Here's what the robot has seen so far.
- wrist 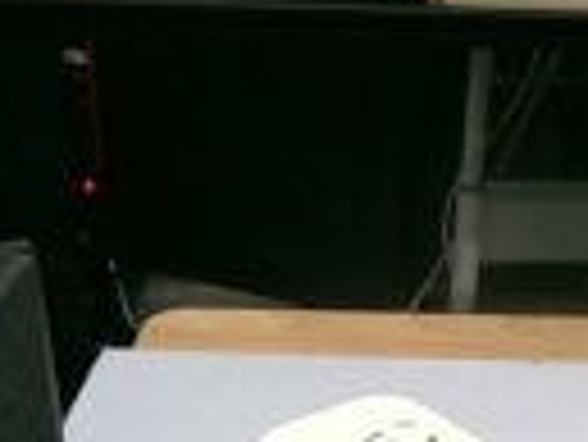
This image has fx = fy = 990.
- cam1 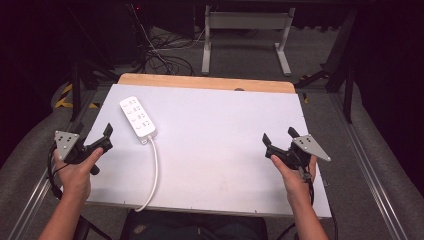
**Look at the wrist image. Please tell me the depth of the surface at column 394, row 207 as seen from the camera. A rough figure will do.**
Close to 7ft.

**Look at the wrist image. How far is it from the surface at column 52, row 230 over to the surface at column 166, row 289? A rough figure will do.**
Estimated: 2ft.

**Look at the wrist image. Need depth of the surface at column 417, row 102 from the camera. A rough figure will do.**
Roughly 7ft from the viewpoint.

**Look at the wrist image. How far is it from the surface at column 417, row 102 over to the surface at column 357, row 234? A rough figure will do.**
That's roughly 1ft.

